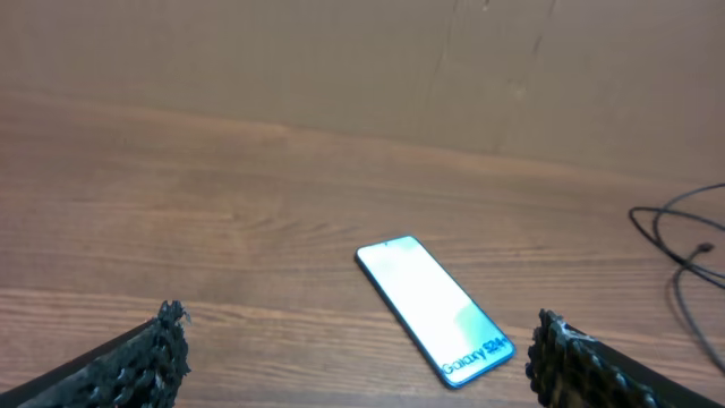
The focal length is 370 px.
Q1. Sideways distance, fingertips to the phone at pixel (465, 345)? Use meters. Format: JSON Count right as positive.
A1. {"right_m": 0.084}

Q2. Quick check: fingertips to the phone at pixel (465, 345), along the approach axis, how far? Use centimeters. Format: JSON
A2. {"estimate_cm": 15.0}

